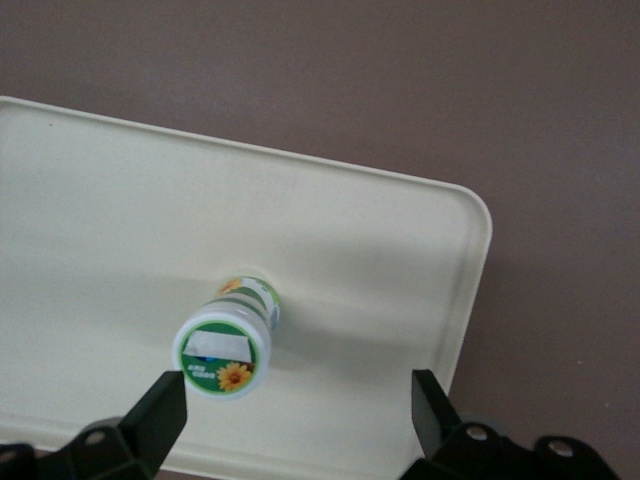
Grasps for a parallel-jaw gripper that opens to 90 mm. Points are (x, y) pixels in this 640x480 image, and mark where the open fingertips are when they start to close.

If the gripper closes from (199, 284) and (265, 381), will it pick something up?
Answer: Yes

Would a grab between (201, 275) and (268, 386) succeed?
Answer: Yes

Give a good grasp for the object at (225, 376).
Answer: [[178, 306], [286, 360]]

